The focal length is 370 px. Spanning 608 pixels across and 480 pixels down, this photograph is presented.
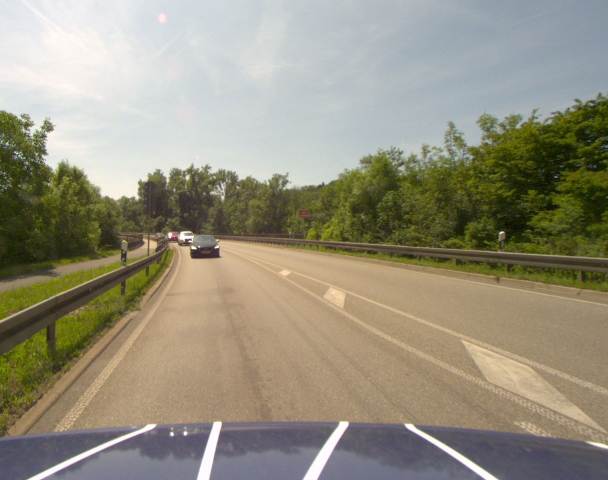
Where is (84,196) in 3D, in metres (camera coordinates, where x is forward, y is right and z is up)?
(19.91, -13.15, 2.58)

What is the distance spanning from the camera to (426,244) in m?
18.9

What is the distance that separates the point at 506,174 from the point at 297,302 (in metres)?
13.1

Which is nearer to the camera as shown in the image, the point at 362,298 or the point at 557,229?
the point at 362,298

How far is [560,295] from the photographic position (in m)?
9.53

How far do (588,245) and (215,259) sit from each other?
51.9ft

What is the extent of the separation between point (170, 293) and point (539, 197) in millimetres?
14396

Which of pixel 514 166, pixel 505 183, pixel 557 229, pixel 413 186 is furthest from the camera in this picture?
pixel 413 186

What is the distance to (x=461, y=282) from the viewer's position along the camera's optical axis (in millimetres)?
12076

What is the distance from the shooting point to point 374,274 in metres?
14.1

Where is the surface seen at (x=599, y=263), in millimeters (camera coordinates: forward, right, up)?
(11240, 6978, -580)

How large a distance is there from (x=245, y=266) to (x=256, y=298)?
319 inches

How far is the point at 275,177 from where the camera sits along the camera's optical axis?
2331 inches

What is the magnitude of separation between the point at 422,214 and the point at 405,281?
855cm

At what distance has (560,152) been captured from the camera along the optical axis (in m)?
15.9

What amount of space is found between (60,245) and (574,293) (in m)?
20.1

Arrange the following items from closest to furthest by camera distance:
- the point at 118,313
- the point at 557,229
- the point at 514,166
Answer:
the point at 118,313
the point at 557,229
the point at 514,166

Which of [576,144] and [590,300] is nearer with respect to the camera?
[590,300]

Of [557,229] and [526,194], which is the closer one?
[557,229]

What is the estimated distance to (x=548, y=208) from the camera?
16.1 meters

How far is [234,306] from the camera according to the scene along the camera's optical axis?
27.6 feet

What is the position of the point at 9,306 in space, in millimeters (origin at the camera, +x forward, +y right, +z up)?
(6737, -6244, -1431)

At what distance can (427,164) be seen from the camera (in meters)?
25.3
